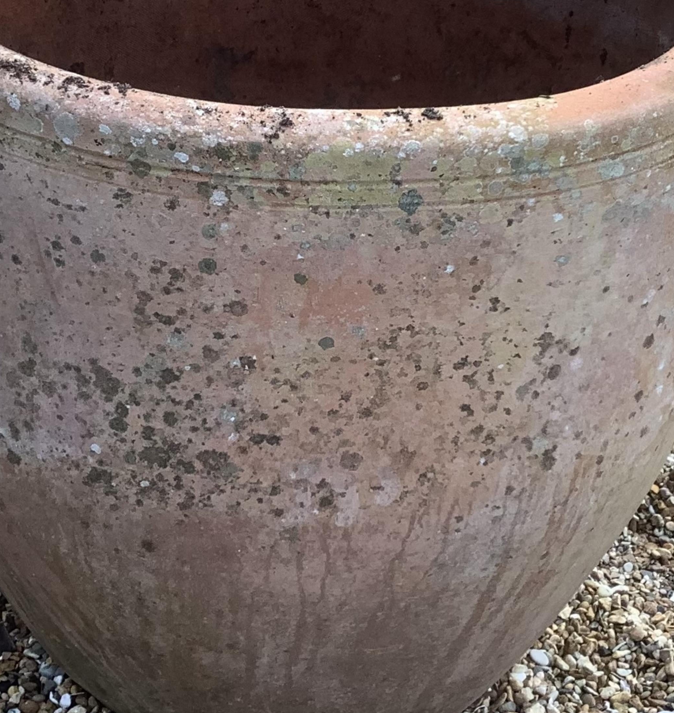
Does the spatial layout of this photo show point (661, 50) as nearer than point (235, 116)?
No

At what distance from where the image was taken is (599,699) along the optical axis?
2065 mm

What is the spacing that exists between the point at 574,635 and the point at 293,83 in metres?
0.98

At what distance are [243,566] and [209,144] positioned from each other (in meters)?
0.49

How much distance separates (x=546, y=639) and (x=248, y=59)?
1018 millimetres

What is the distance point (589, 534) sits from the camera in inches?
62.7

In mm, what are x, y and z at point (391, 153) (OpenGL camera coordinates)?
(47, 174, -1155)

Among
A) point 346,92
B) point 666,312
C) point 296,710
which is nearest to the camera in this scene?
point 666,312

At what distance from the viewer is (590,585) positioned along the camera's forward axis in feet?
7.37

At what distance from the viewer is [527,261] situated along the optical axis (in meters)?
1.24

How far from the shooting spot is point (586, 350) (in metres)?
1.34

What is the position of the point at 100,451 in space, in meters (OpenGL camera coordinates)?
(-0.24, -0.09, -1.36)

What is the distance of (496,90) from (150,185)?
3.20 ft

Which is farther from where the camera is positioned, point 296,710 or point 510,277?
point 296,710

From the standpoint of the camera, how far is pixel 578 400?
1.38 m

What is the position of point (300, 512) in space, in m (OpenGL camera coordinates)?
(-0.04, -0.15, -1.37)

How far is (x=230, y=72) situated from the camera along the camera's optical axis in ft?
7.03

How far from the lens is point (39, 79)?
119cm

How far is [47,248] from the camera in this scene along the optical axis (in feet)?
4.08

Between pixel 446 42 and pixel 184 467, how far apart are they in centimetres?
97

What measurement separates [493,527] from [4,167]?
0.63 metres

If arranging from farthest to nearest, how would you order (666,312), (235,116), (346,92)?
(346,92), (666,312), (235,116)

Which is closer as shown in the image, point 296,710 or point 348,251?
point 348,251
